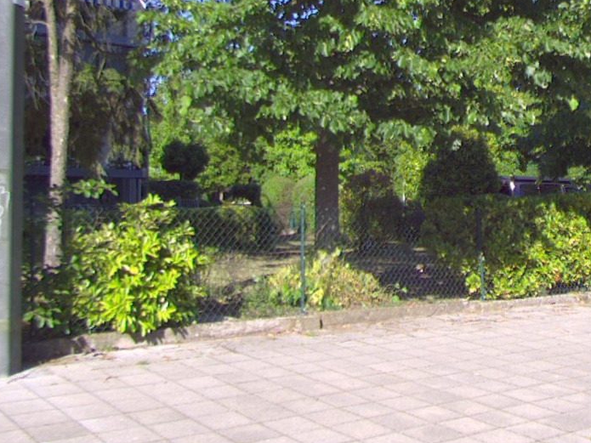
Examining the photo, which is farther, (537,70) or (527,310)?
(527,310)

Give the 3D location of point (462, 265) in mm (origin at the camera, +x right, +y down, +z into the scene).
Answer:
(1969, 498, 9768)

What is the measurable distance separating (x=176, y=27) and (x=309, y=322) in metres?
2.91

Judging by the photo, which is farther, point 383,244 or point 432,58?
point 383,244

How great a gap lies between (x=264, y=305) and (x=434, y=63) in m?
3.26

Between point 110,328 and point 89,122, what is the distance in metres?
5.70

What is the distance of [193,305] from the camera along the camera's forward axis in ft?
29.6

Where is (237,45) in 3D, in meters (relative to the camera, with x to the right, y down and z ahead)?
(-0.49, -1.50, 7.56)

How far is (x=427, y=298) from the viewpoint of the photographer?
32.8ft

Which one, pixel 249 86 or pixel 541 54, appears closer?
pixel 249 86

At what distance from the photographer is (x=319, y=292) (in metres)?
9.08

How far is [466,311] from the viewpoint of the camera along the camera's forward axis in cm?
923

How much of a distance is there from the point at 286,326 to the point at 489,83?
293cm

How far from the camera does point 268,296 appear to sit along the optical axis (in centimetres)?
842

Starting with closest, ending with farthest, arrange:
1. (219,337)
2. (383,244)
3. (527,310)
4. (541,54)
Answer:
(219,337)
(541,54)
(527,310)
(383,244)

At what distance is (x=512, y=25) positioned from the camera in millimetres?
7430

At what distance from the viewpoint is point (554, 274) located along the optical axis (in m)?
10.4

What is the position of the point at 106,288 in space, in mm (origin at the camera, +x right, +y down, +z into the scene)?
(-1537, 532, 7245)

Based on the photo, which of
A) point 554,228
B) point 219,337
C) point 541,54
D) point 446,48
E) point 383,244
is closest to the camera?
point 446,48

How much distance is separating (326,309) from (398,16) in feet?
9.67

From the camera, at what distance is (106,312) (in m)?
7.22

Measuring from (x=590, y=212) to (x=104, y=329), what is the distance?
6.65 meters

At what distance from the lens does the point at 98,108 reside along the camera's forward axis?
40.5 feet
